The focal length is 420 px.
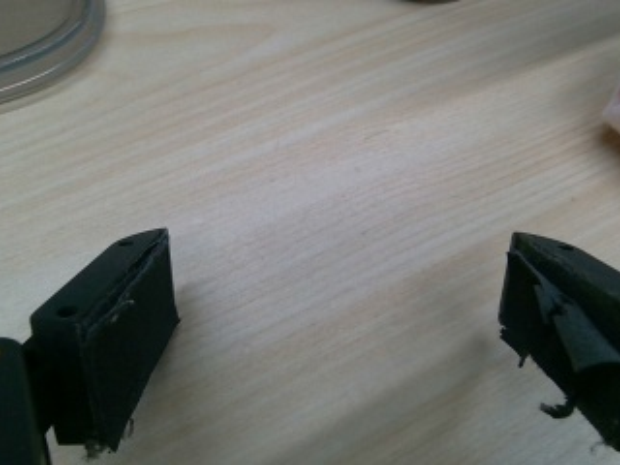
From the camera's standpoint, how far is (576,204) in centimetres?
13.0

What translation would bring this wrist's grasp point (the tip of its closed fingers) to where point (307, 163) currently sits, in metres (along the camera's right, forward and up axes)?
(-0.008, 0.014, 0.028)

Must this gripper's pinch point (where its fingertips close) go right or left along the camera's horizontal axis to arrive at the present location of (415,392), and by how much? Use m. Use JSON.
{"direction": "right", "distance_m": 0.018}

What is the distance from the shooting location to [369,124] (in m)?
0.137

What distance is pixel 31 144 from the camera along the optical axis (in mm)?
123

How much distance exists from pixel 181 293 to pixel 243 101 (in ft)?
0.220

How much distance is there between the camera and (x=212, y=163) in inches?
4.92

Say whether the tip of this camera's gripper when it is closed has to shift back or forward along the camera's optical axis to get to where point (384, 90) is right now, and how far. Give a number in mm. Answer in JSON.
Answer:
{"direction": "forward", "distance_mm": 32}

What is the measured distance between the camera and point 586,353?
6.6 cm

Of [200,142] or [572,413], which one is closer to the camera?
[572,413]

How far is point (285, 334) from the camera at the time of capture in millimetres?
104

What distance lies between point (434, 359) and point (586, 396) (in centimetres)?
3.8

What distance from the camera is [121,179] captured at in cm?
12.0

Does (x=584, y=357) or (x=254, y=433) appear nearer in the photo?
(x=584, y=357)

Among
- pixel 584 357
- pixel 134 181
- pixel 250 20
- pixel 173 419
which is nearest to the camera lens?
pixel 584 357

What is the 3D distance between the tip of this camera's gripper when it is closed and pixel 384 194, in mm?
26

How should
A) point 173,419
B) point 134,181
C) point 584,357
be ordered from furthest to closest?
point 134,181 > point 173,419 > point 584,357

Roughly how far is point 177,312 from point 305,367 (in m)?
0.034

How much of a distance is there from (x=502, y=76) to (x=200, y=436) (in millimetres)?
151

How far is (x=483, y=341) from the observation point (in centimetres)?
10.7

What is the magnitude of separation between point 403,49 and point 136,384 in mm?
141

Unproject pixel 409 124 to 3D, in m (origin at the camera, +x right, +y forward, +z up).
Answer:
(0.033, 0.139, 0.035)

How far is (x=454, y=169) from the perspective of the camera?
0.132 m

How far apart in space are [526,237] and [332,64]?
0.309 ft

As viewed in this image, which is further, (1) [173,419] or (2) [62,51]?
(2) [62,51]

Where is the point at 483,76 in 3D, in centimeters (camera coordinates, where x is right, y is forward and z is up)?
(6.2, 15.2, 5.6)

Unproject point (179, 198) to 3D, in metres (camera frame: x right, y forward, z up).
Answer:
(-0.037, 0.119, 0.010)
